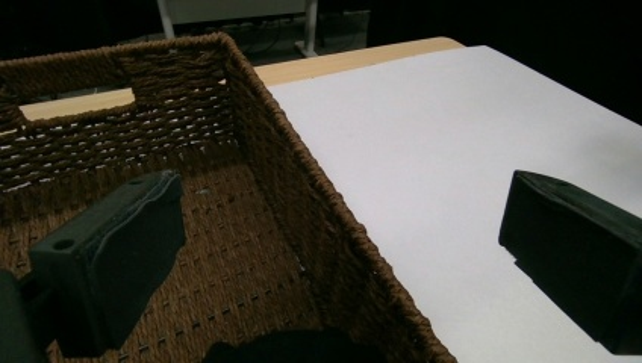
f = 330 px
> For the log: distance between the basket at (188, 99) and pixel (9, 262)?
7.5 in
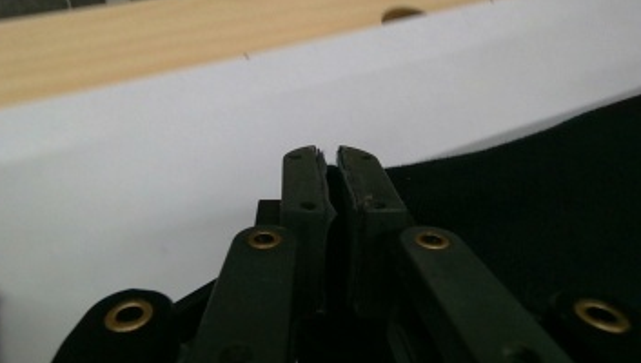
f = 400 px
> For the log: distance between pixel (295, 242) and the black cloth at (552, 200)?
7.0 in
